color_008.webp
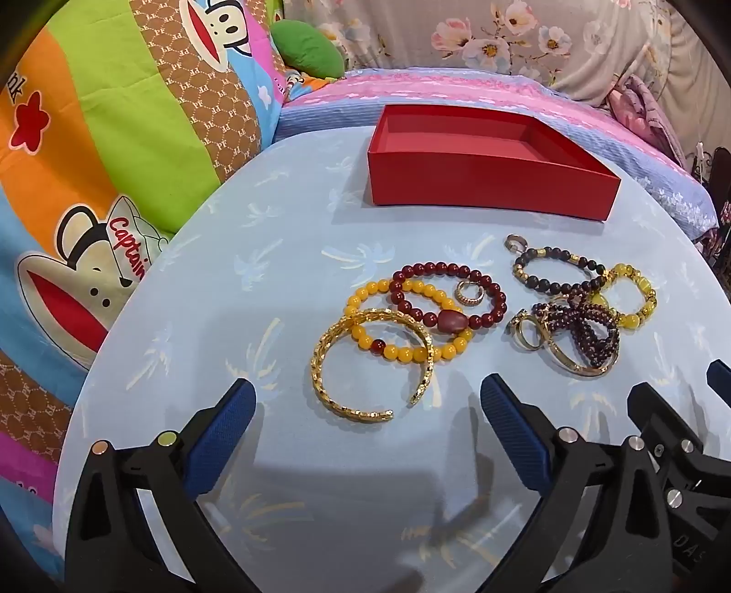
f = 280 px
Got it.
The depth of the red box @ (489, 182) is 20.0 centimeters.
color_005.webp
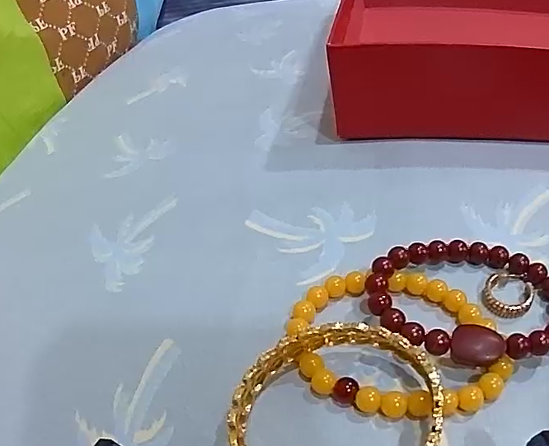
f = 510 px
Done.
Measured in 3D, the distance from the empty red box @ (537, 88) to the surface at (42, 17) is 35.2 centimeters.
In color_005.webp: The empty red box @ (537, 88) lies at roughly 20.2 centimeters from the camera.
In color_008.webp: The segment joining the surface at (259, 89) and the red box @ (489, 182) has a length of 46.4 centimeters.
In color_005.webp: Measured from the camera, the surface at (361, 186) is 21.5 centimeters away.
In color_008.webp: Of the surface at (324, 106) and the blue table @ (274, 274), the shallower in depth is the blue table @ (274, 274).
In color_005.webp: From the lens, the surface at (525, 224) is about 18.1 centimeters away.
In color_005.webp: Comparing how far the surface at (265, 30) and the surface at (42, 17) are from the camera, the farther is the surface at (265, 30).
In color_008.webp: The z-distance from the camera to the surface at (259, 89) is 39.3 centimeters.
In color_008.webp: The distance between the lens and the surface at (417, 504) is 9.0 centimeters.
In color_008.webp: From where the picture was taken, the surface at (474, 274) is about 16.6 centimeters away.
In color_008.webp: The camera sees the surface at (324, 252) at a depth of 20.0 centimeters.
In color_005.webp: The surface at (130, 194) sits 24.2 centimeters from the camera.
